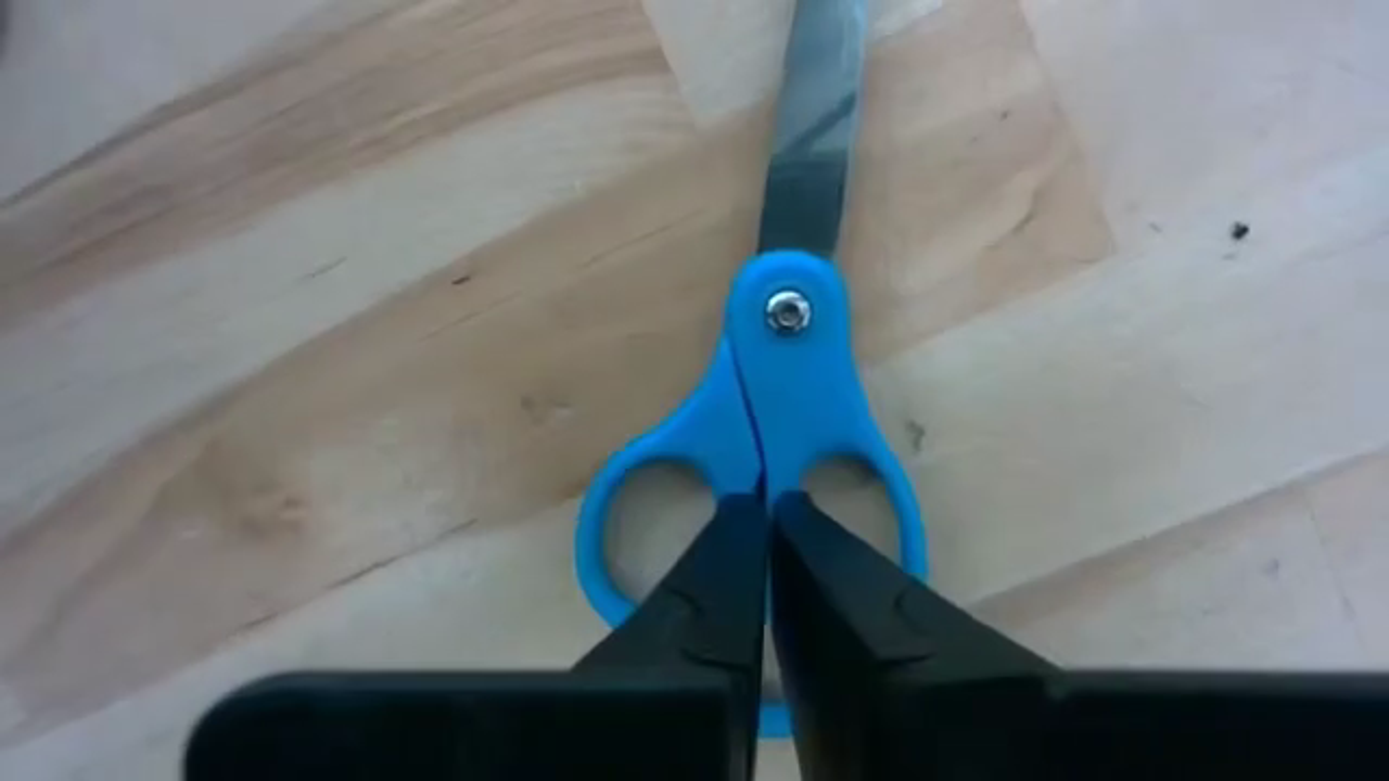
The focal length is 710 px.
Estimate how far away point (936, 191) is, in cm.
9.1
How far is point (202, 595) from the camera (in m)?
0.122
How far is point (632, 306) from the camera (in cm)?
10.0
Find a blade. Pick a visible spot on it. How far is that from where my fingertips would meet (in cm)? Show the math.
Where the fingertips would meet: at (765, 520), depth ≈ 11.0 cm
Blade: at (817, 105), depth ≈ 9.0 cm
Ahead = object depth - fingertip depth = 9.0 - 11.0 = -2.0 cm
Right of the fingertips ≈ 0.5 cm
Down from the fingertips ≈ -5.7 cm
Total distance = √(ahead² + right² + down²) = √((-2.0)² + 0.5² + (-5.7)²) = 6.1 cm
